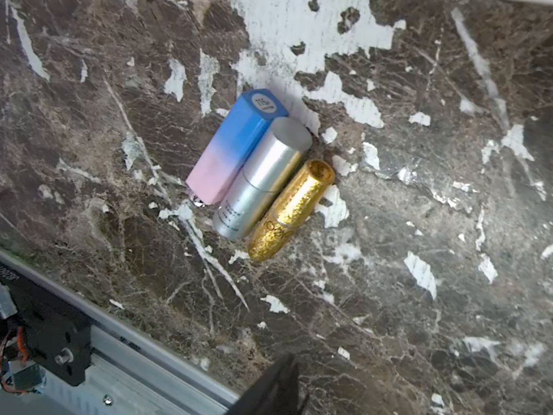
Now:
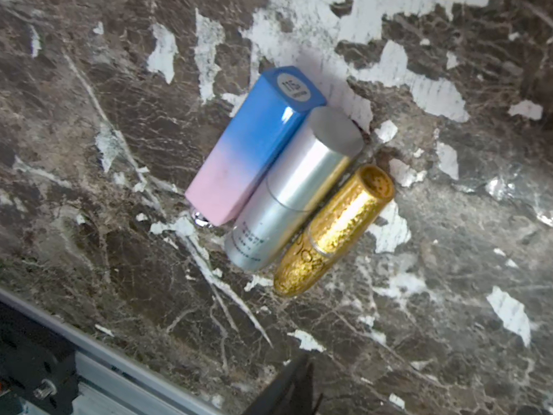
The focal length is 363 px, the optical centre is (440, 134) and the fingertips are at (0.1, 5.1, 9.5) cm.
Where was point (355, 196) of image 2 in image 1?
[305, 180]
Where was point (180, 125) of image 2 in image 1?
[185, 132]
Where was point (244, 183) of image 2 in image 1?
[227, 172]
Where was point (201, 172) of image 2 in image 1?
[197, 165]
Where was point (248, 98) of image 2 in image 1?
[231, 111]
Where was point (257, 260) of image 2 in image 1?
[236, 230]
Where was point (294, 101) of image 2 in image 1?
[263, 112]
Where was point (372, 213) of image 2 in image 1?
[317, 193]
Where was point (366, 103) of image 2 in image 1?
[315, 115]
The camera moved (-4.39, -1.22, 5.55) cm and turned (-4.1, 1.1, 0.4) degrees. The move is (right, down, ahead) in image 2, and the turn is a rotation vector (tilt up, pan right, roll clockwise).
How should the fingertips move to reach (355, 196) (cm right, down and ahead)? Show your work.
Match in image 1: (305, 180)
Lens distortion: small
Without the rotation = (305, 180) rotated by (4.1, -1.1, -0.4) degrees = (298, 155)
Parallax in x = 298 - 355 = -57 px
Pixels from centre = 298 - 440 = -142 px
Depth = (focal length * move right - pixels from centre * move ahead) / parallax = (363 * (-4.39) - (-142) * 5.55) / (-57) = (-1593.57 - (-788.1)) / (-57) = -805.47 / (-57) = 14.1 cm
Right of the camera: about -3.3 cm
Down from the camera: about 2.2 cm
From the fingertips = (right, down, depth) - fingertips = (-3.3, 2.2, 14.1) - (0.1, 5.1, 9.5) = (-3.4, -2.9, 4.6) cm
Between the fingers? no
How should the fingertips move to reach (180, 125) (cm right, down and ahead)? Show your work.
Match in image 1: (185, 132)
Lens distortion: small
Without the rotation = (185, 132) rotated by (4.1, -1.1, -0.4) degrees = (174, 108)
Parallax in y = 108 - 125 = -17 px
Pixels from centre = 108 - 134 = -26 px
Depth = (focal length * move down - pixels from centre * move ahead) / parallax = (363 * (-1.22) - (-26) * 5.55) / (-17) = (-442.86 - (-144.3)) / (-17) = -298.56 / (-17) = 17.6 cm
Right of the camera = (x - centre x) * depth / focal length = (180 - 440) * 17.6 / 363 = -12.6 cm
Down from the camera = (y - centre y) * depth / focal length = (125 - 134) * 17.6 / 363 = -0.4 cm
From the fingertips = (right, down, depth) - fingertips = (-12.6, -0.4, 17.6) - (0.1, 5.1, 9.5) = (-12.7, -5.5, 8.1) cm
Between the fingers? no
